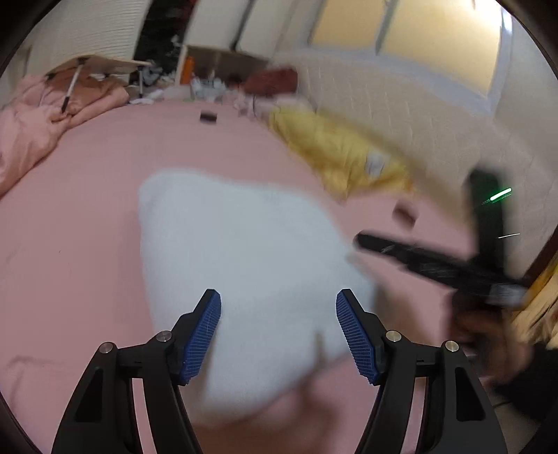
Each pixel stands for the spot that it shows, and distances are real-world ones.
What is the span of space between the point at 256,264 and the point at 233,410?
119 mm

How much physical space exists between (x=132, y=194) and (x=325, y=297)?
333 mm

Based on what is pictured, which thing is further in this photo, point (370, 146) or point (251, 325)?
point (370, 146)

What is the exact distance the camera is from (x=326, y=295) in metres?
0.179

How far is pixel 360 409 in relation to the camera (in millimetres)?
151

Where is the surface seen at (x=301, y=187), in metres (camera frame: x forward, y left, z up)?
(0.473, -0.051, 0.114)

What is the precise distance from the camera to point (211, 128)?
65.3 cm

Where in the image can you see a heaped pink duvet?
[38, 122]

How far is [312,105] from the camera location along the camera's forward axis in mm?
1016

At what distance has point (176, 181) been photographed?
0.765ft

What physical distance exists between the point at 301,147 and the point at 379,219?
0.338 metres

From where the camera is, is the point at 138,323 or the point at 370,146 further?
the point at 370,146

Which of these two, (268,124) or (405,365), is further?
(268,124)

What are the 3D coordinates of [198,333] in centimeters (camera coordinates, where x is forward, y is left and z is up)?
(7.8, 3.3, -3.9)

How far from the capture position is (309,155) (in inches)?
23.73

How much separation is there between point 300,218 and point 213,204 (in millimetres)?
104

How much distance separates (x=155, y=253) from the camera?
0.507 ft

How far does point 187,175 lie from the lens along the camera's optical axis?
0.837 ft
